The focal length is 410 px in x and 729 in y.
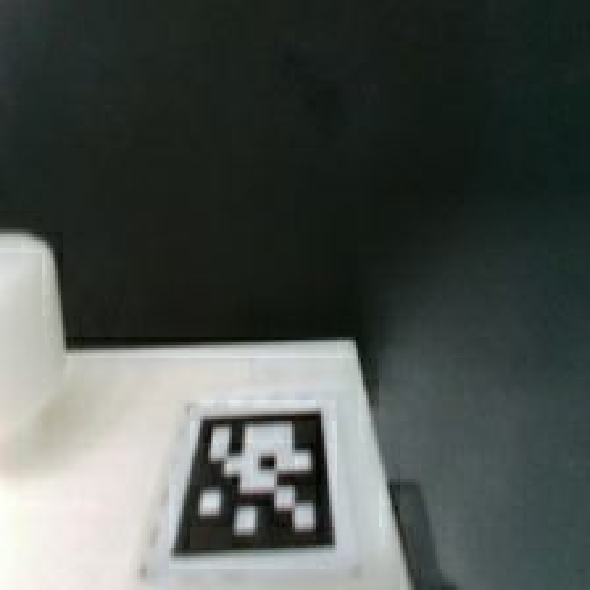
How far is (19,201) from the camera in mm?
87

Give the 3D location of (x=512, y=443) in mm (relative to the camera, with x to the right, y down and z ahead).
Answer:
(50, 20, 99)

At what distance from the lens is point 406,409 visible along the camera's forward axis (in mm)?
97

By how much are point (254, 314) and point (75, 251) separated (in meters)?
0.039

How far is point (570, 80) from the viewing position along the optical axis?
0.084m

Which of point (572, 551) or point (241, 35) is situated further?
point (572, 551)

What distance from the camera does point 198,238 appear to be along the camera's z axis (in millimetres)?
89

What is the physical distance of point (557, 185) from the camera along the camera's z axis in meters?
0.088

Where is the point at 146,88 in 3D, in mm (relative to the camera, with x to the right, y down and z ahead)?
(-30, -23, 83)

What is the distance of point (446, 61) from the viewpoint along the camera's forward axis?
83 millimetres

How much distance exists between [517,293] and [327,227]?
0.141 ft

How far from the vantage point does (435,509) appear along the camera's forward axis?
0.102 m

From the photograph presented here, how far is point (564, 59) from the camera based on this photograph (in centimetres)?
8.3

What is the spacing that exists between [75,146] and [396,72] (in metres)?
0.065

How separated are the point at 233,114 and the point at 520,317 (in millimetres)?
68

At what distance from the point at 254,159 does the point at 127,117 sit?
26 mm

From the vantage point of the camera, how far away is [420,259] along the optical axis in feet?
0.297

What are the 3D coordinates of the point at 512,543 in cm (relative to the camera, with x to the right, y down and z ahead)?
(5.3, 3.6, 10.4)

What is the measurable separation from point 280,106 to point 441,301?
1.67 inches
